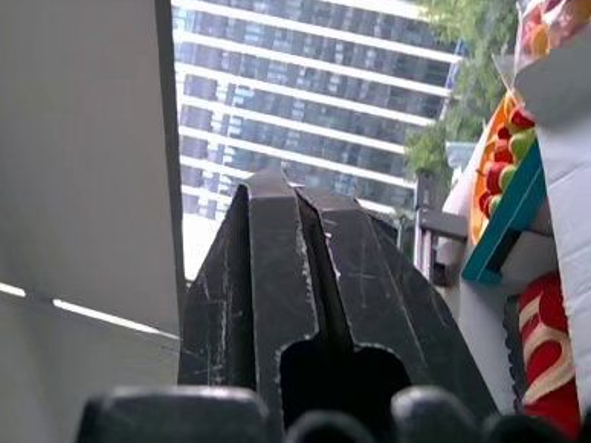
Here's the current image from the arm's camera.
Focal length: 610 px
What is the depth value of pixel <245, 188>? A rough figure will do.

about 3 inches

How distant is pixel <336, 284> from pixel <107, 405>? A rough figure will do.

about 1 inch

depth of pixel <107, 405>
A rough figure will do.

about 2 inches

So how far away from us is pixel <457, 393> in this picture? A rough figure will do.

about 3 inches

